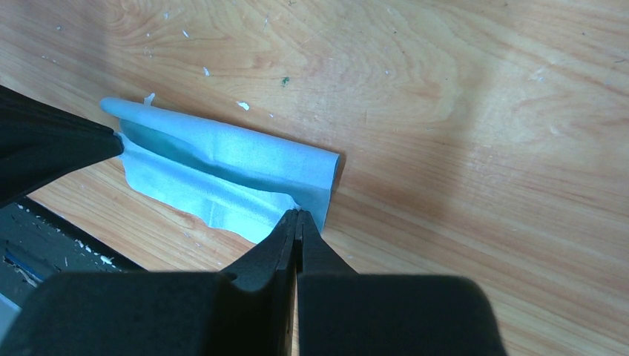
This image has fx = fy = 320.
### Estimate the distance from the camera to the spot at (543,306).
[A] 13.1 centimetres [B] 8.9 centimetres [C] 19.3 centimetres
[A]

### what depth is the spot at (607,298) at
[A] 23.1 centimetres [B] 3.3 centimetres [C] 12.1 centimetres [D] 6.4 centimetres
[C]

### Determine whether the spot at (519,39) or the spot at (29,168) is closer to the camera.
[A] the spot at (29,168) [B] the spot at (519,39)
[B]

